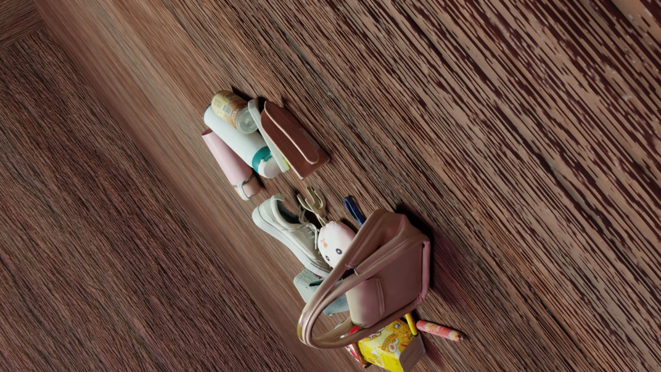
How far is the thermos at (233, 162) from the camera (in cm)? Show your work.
Edges: (209, 128), (252, 197)
True span across the view ≈ 20.1 cm
Span in the image = √((252 - 209)² + (197 - 128)²) = 81 px
Focal length ≈ 570 px
Depth = focal length × true span / span in the image = 570 × 20.1 / 81 = 141.4 cm
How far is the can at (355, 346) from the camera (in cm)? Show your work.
Edges: (344, 321), (368, 366)
True span across the view ≈ 14.2 cm
Span in the image = √((368 - 344)² + (366 - 321)²) = 51 px
Depth = focal length × true span / span in the image = 570 × 14.2 / 51 = 158.7 cm
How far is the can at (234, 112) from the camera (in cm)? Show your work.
Edges: (213, 97), (257, 128)
True span across the view ≈ 11.0 cm
Span in the image = √((257 - 213)² + (128 - 97)²) = 54 px
Depth = focal length × true span / span in the image = 570 × 11.0 / 54 = 116.1 cm
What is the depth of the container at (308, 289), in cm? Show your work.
Edges: (303, 270), (330, 315)
True span across the view ≈ 13.0 cm
Span in the image = √((330 - 303)² + (315 - 270)²) = 52 px
Depth = focal length × true span / span in the image = 570 × 13.0 / 52 = 142.5 cm
